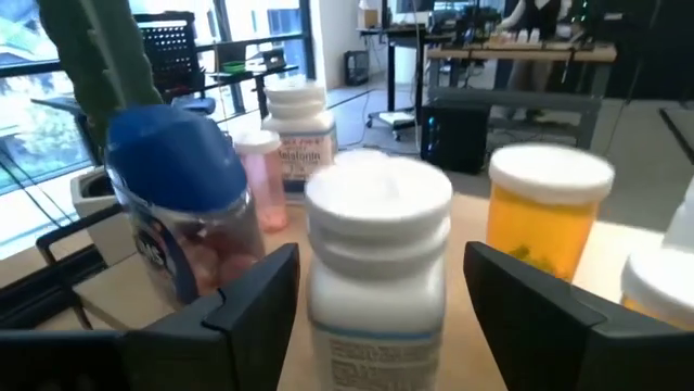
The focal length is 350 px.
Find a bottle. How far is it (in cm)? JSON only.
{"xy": [380, 222], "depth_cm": 6.8}
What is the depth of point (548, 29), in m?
2.477
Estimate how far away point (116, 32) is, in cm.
31.2
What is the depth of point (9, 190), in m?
2.611
